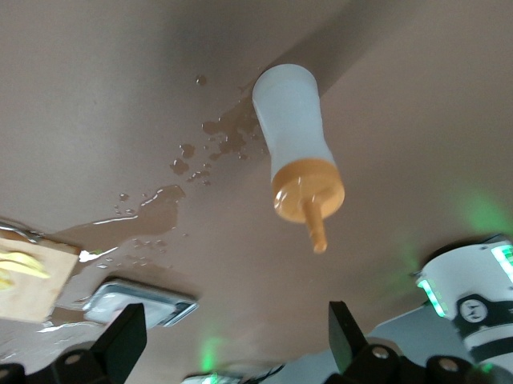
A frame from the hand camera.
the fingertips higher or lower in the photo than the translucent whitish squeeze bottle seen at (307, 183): Lower.
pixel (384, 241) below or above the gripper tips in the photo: Above.
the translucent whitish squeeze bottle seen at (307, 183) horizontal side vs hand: Right.
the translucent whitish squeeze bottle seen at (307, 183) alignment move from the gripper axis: Right: 46 mm, then up: 60 mm.
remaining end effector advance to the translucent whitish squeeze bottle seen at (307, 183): 60 mm.
